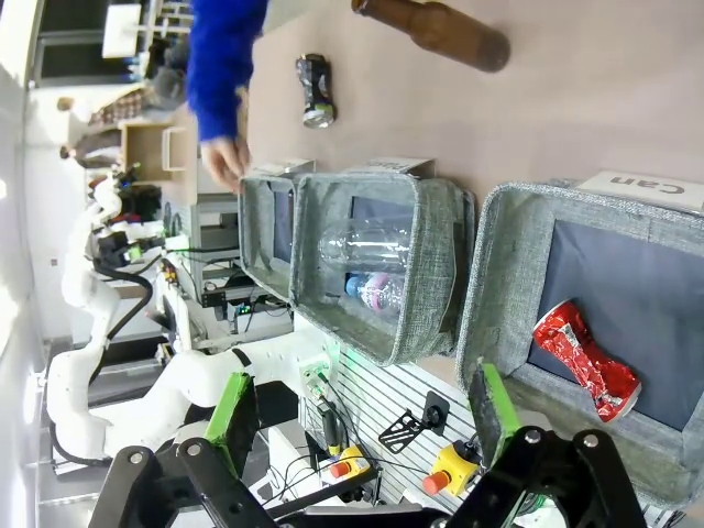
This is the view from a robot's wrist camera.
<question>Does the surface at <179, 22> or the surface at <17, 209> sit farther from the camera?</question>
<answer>surface at <179, 22></answer>
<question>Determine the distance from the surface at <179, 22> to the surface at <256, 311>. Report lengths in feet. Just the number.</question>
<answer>16</answer>
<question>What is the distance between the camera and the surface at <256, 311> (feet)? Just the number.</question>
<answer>9</answer>
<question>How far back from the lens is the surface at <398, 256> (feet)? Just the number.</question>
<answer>2</answer>
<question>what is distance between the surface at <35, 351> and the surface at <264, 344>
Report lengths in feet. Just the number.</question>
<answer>15</answer>
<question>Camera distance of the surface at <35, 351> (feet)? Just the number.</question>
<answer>12</answer>
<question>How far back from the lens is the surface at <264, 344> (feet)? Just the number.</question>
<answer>3</answer>
